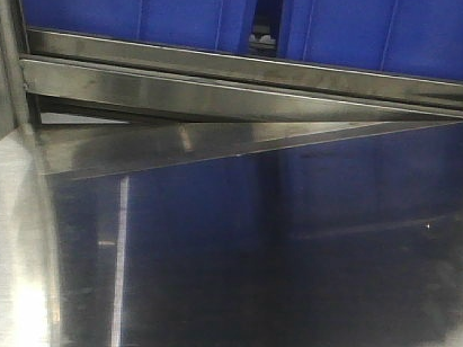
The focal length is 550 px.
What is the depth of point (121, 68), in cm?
67.8
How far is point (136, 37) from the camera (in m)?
0.709
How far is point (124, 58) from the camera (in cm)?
68.3
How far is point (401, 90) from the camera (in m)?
0.686
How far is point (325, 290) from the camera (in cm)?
33.6
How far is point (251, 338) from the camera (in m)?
0.294
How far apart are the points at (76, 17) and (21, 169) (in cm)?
20.6
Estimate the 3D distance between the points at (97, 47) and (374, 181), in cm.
40.4
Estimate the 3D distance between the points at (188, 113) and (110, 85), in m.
0.096
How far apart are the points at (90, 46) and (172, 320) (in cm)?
47.2
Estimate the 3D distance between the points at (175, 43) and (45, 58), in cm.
16.1
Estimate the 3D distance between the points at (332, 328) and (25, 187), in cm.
51.5
